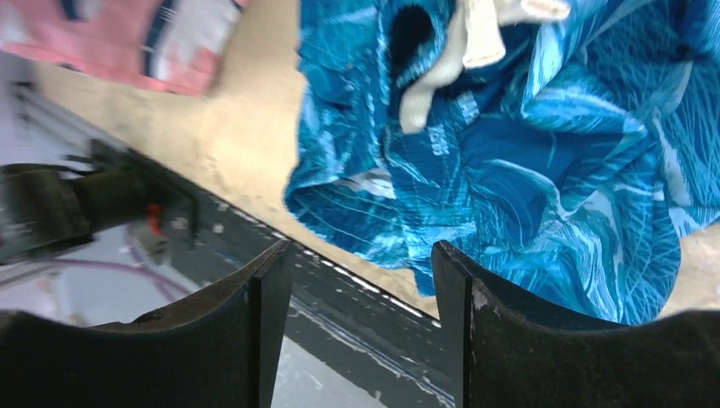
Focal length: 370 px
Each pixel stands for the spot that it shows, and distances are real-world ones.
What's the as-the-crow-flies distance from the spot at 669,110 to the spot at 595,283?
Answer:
~8.3 cm
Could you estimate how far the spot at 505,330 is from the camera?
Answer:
~7.1 cm
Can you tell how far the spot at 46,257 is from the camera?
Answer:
~33.6 cm
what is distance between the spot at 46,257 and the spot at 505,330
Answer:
~41.8 cm
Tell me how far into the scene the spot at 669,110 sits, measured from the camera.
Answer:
~15.7 cm
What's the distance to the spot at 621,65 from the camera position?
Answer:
~16.1 cm
